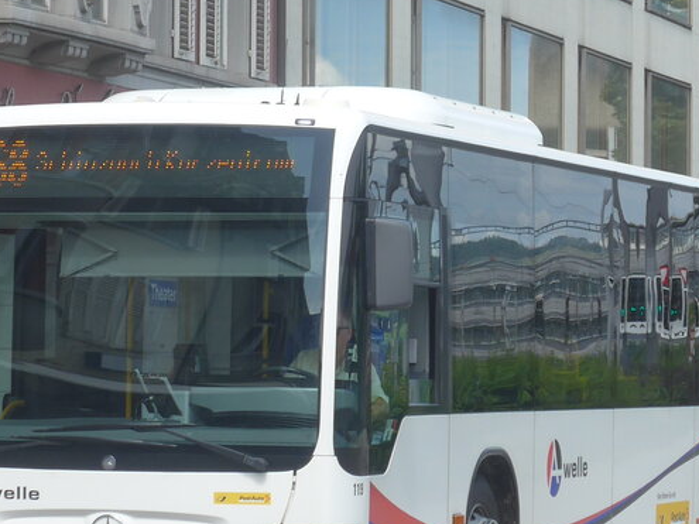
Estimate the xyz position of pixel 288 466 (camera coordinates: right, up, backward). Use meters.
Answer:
(-0.29, -0.98, -12.39)

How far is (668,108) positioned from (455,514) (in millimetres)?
31031

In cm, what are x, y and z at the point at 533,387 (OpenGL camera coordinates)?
(107, -73, -1505)

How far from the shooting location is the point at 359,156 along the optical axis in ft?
41.9

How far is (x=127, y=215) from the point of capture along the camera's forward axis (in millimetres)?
12784

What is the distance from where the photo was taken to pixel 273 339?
12479mm

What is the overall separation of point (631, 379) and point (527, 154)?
2.27 metres

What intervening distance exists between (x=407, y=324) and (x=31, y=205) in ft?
6.63

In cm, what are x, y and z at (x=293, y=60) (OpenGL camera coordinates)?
(-66, 237, -3036)

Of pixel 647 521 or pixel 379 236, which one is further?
pixel 647 521

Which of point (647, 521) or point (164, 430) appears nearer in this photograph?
point (164, 430)

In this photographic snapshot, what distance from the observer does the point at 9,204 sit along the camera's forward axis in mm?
12971

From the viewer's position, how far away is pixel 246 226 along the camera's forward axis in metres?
12.7

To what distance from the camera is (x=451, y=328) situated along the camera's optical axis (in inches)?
548

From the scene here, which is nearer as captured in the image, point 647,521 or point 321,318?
point 321,318

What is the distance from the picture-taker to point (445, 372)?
13773 millimetres

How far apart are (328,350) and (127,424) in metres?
1.04

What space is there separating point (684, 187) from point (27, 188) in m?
6.36

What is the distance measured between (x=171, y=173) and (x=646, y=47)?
3091 centimetres

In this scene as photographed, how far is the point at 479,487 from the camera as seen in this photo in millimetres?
14252

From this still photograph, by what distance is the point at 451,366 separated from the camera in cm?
1386
